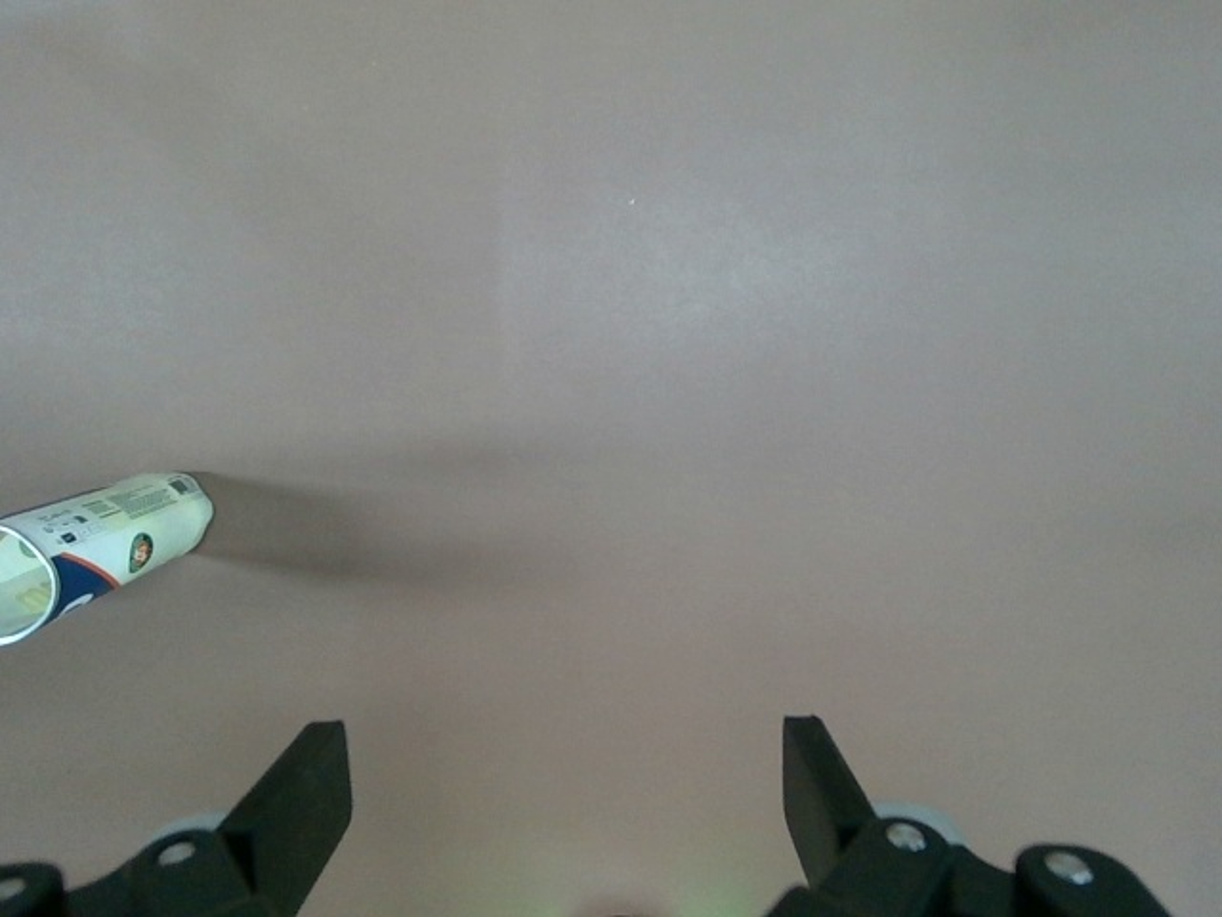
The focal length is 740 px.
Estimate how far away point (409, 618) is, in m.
0.657
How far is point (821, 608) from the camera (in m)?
0.674
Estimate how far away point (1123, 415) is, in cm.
65.9
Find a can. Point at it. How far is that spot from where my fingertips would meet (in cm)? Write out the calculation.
Where the fingertips would meet: at (566, 730), depth ≈ 16.4 cm
Can: at (94, 549), depth ≈ 46.3 cm
Ahead = object depth - fingertip depth = 46.3 - 16.4 = 29.9 cm
Right of the fingertips ≈ -31.9 cm
Down from the fingertips ≈ -0.4 cm
Distance = √(ahead² + right² + down²) = √(29.9² + (-31.9)² + (-0.4)²) = 43.7 cm
